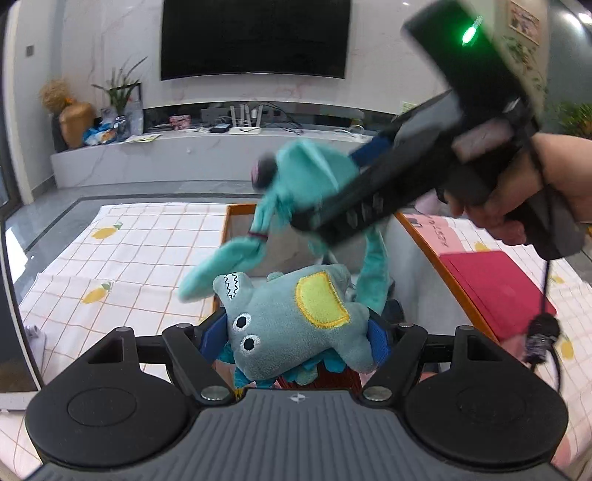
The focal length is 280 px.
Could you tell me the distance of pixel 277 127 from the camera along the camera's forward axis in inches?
64.28

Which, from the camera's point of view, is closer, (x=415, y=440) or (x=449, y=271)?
(x=415, y=440)

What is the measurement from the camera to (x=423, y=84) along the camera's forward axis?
1.50 metres

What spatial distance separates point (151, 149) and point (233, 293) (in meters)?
1.73

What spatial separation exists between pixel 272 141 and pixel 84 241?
127.8cm

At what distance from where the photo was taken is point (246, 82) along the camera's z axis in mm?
1497

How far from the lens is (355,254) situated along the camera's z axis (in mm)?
379

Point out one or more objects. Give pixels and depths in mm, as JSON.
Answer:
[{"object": "grey-green crocodile plush", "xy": [296, 322], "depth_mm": 115}, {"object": "open box", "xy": [423, 246], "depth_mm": 273}, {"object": "pink sheet", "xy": [437, 226], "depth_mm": 537}]

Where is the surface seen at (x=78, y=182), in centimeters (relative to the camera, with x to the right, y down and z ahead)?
(-161.9, -48.6, 152.5)

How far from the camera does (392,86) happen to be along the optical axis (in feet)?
5.02

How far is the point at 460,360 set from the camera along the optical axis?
6.8cm

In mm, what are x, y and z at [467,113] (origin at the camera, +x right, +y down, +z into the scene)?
(76, -61, 97)

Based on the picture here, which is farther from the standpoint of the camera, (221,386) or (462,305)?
(462,305)

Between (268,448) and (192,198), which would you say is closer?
(268,448)

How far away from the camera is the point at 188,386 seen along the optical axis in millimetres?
64

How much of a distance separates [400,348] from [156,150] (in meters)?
1.79

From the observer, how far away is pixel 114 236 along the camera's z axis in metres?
0.44

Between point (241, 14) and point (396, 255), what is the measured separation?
5.460ft
